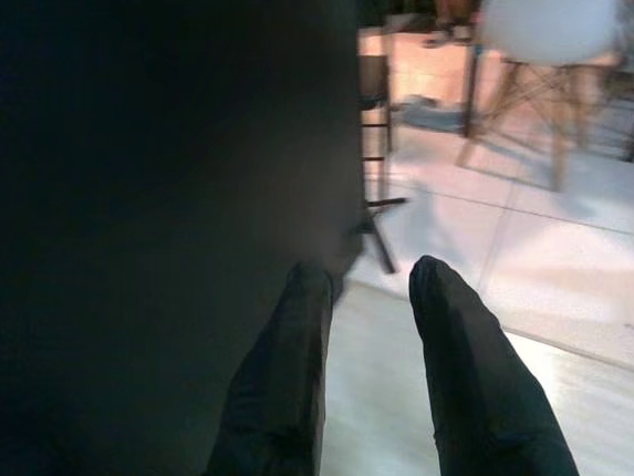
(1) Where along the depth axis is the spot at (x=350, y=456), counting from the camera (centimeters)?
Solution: 85.8 cm or so.
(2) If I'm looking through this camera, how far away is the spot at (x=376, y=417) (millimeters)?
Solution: The spot at (x=376, y=417) sits about 906 mm away.
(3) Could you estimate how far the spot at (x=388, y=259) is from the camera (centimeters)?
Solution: Somewhere near 121.7 cm.
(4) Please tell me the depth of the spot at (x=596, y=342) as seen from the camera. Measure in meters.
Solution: Around 0.980 m.
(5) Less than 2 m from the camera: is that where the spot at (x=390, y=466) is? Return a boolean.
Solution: true
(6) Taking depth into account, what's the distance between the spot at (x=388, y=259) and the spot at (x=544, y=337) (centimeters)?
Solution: Roughly 41.6 cm.
